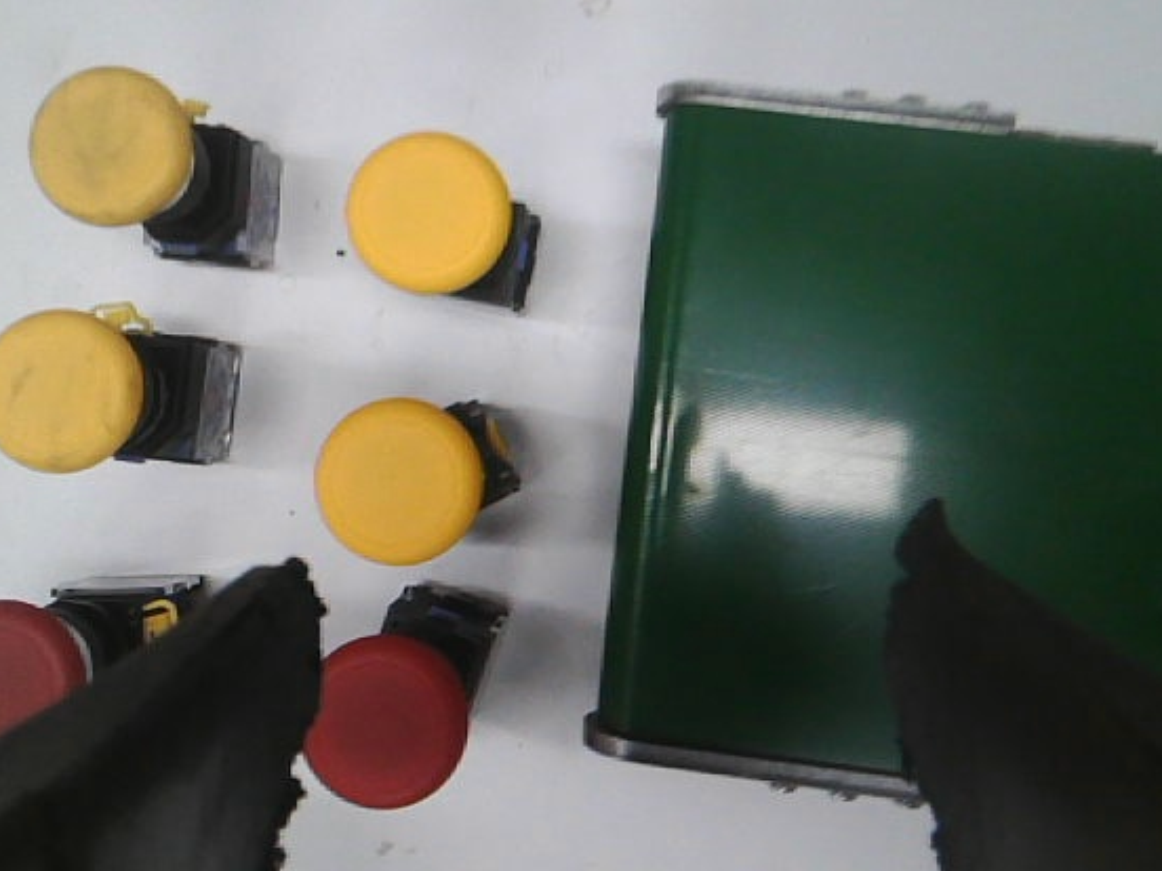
- the yellow button @ (x=401, y=466) aperture needed (metres): 0.038
- measured depth of the red-capped button @ (x=386, y=739) (metres): 0.233
- depth of the yellow button @ (x=401, y=466) (metres): 0.235
